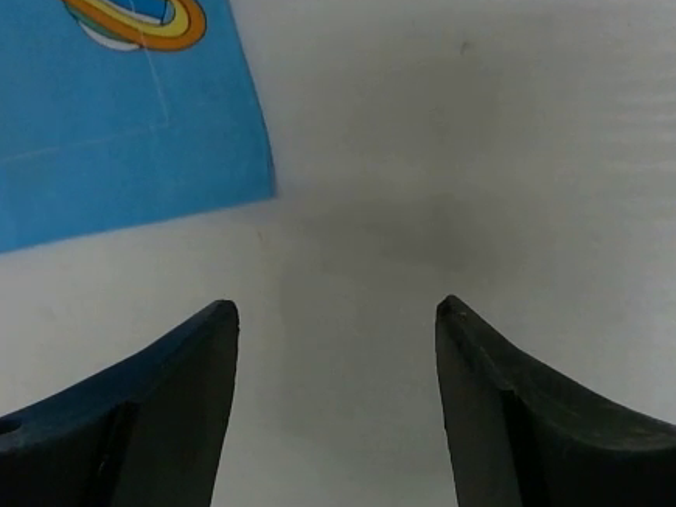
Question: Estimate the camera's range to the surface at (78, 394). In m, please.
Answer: 0.091

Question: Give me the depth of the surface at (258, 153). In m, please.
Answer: 0.173

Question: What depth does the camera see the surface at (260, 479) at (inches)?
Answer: 8.5

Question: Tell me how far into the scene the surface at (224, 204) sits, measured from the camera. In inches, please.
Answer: 7.2

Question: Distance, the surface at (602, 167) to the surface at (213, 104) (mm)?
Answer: 104

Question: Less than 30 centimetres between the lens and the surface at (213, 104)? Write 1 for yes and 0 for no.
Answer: 1

